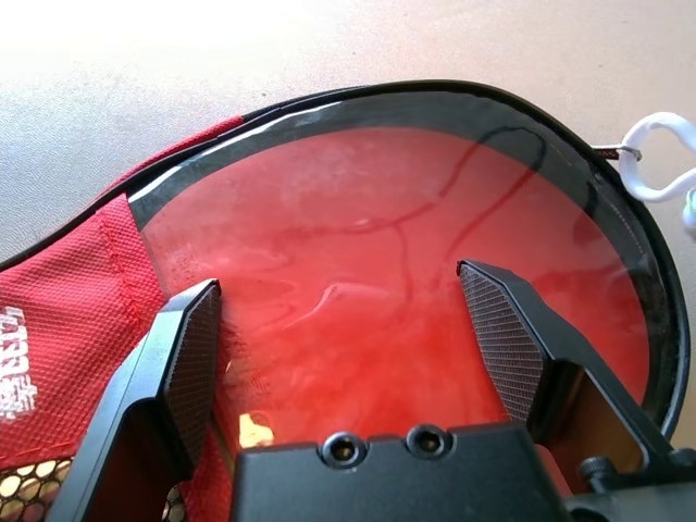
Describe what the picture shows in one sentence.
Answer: A black two-fingered gripper is positioned over a red fabric pouch with a clear window and black edging, lying on a pale surface with a white clip at the right.
What's the distance to the point at (x=660, y=175) from the camera position? [mm] Answer in a sentence.
Answer: In this image, the depth of the point at (x=660, y=175) is roughly 179 millimeters.
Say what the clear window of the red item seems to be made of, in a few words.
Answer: Clear, flexible plastic
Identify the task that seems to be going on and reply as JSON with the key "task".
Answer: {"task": "reaching for or grasping a red pouch with a clear window"}
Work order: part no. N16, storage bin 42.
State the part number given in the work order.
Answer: N16
